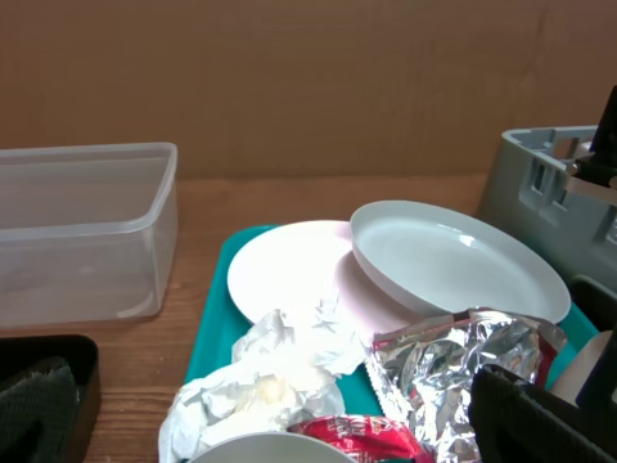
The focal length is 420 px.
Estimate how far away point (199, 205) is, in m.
0.552
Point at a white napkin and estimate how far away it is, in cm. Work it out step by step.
Position in the image: (270, 391)
Endpoints: (174, 401), (363, 345)
Size in the image = √((363 − 174)² + (401 − 345)²) = 197 px
Physical size ≈ 11.7 cm
Depth = focal length × physical size / size in the image = 420 × 11.7 / 197 = 24.9 cm
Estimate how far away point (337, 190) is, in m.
0.578
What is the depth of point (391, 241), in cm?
41.7
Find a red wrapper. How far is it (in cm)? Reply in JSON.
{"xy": [370, 437], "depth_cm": 23.7}
